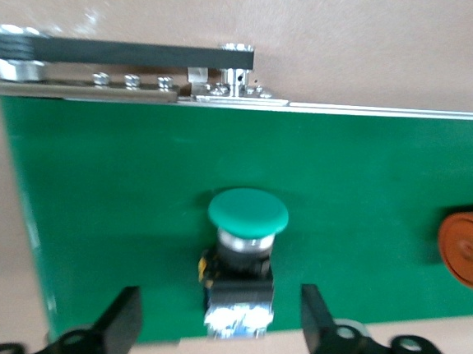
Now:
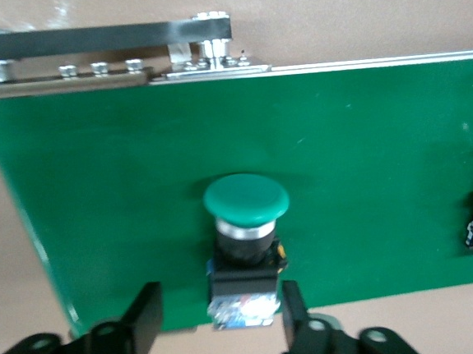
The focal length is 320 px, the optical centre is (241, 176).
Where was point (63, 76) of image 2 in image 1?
[96, 83]
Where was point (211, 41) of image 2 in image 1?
[235, 70]
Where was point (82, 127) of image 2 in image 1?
[106, 134]
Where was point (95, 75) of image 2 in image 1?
[127, 87]
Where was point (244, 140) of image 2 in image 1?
[256, 165]
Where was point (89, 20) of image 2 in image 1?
[116, 31]
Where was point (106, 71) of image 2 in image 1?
[137, 85]
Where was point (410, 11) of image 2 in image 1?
[406, 67]
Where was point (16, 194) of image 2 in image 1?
[26, 190]
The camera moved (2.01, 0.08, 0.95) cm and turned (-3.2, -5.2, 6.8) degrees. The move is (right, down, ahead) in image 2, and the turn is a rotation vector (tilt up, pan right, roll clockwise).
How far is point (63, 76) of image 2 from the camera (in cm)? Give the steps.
Match in image 1: (96, 83)
Lens distortion: small
With the camera's turn undone = (96, 83) rotated by (3.2, 5.2, -6.8) degrees = (117, 83)
Parallax in x = 117 − 63 = 54 px
Pixels from centre = 117 − 241 = -124 px
Depth = (focal length × move right − pixels from centre × move ahead) / parallax = (320 × 2.01 − (-124) × 0.95) / 54 = (643.2 − (-117.8)) / 54 = 761 / 54 = 14.1 cm
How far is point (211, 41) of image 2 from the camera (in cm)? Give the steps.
Match in image 1: (235, 70)
Lens distortion: small
With the camera's turn undone = (235, 70) rotated by (3.2, 5.2, -6.8) degrees = (250, 49)
Parallax in x = 250 − 211 = 39 px
Pixels from centre = 250 − 241 = 9 px
Depth = (focal length × move right − pixels from centre × move ahead) / parallax = (320 × 2.01 − 9 × 0.95) / 39 = (643.2 − 8.55) / 39 = 634.65 / 39 = 16.3 cm
